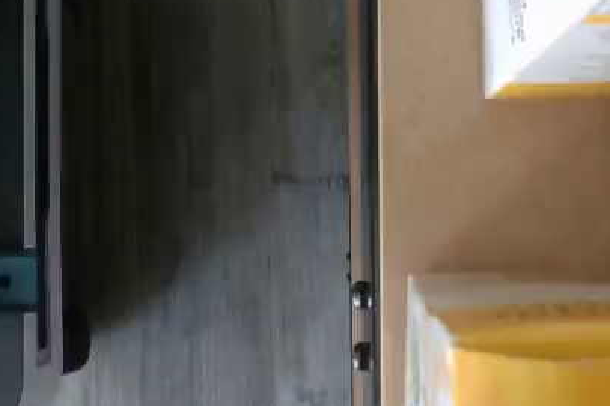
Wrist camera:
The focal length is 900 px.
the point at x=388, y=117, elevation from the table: 0.0 cm
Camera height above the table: 24.7 cm
